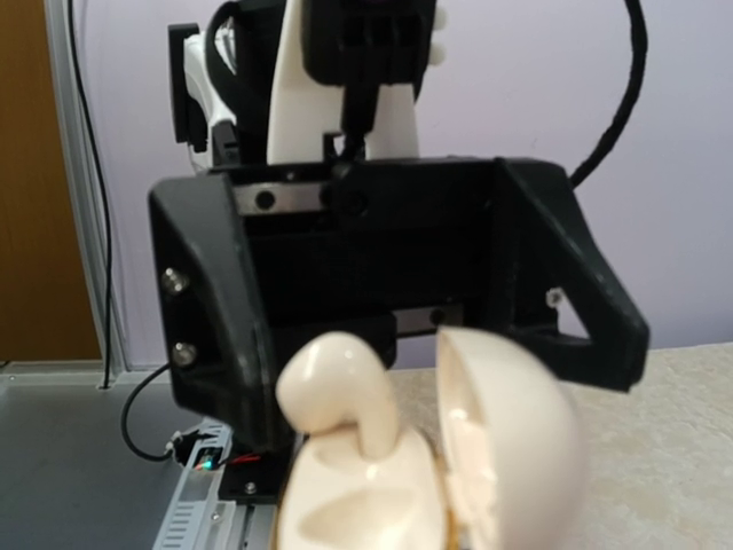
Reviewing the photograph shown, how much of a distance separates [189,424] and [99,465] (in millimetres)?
124

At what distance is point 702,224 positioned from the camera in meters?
0.806

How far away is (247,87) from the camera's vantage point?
235mm

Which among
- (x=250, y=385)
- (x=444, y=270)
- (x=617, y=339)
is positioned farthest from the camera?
(x=444, y=270)

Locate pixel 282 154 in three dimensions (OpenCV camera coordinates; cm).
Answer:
(-2.6, -4.0, 18.8)

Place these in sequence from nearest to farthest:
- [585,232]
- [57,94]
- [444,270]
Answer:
[585,232], [444,270], [57,94]

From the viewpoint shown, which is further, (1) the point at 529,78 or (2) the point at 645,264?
(2) the point at 645,264

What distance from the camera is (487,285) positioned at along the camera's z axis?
194mm

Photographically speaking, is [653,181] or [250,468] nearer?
[250,468]

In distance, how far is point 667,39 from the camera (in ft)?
2.354

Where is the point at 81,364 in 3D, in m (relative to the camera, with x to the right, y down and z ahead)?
(-0.434, 0.139, 0.854)

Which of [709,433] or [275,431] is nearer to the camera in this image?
[275,431]

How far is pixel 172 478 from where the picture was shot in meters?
0.593

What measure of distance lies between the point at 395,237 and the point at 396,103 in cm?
4.3

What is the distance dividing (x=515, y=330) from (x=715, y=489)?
0.499m

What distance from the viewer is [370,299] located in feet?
0.619

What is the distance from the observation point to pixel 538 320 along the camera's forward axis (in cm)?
17.6

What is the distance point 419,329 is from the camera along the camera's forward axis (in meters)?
0.203

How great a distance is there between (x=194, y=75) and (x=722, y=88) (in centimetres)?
72.4

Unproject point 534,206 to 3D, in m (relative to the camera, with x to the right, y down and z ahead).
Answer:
(0.047, -0.018, 0.154)

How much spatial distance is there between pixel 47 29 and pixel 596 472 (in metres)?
0.851

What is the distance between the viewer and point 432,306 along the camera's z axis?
20.2 cm

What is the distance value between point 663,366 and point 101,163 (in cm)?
82.7
